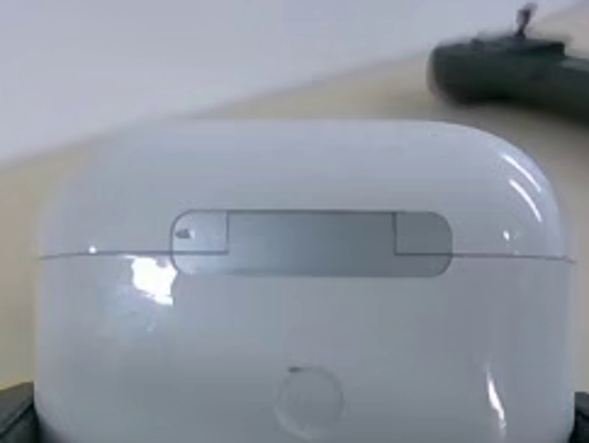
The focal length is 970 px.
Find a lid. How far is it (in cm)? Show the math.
Location: (312, 195)
Edges: (57, 198), (556, 198)
Span in pixels = 556 - 57 = 499 px
Real span: about 4.8 cm
Depth = focal length * real span / span in pixels = 970 * 4.8 / 499 = 9.3 cm
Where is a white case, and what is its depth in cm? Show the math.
Location: (307, 378)
Edges: (37, 351), (570, 351)
Span in pixels = 570 - 37 = 533 px
Real span: about 5.0 cm
Depth = focal length * real span / span in pixels = 970 * 5.0 / 533 = 9.1 cm
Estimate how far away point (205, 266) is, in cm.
8.9
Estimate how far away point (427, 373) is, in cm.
8.7
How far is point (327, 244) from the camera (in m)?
0.088
